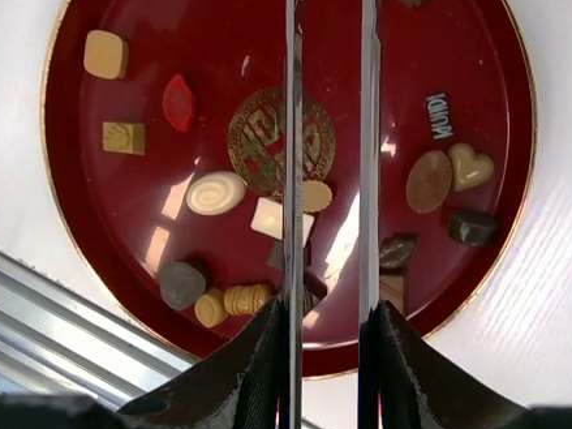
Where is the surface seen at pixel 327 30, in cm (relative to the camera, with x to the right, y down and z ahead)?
(2.6, -11.0, 31.1)

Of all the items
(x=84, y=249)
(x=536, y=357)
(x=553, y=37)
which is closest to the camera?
(x=553, y=37)

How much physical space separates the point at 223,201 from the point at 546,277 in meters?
0.209

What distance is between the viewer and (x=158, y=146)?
34.9cm

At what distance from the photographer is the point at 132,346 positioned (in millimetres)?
383

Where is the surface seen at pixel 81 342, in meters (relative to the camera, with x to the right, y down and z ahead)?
(-0.152, 0.096, 0.393)

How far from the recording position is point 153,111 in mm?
346

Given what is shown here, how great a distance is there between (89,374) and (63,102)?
7.85 inches

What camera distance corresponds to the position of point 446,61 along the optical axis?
11.68 inches

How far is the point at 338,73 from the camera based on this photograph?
31.3 centimetres

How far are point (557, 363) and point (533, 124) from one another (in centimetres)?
15.6

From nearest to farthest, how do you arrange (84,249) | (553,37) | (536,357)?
(553,37), (536,357), (84,249)

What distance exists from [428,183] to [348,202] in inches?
2.12

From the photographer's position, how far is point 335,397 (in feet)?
1.149

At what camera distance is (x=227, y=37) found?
1.073 feet

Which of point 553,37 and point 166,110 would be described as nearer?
point 553,37

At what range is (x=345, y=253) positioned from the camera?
1.076 ft

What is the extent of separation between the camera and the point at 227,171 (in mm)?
340

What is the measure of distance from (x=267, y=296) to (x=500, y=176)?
164mm

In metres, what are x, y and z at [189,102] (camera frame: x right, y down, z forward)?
(-0.058, -0.068, 0.326)

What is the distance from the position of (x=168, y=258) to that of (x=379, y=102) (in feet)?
0.582

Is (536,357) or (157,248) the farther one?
(157,248)

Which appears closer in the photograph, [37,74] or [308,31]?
[308,31]
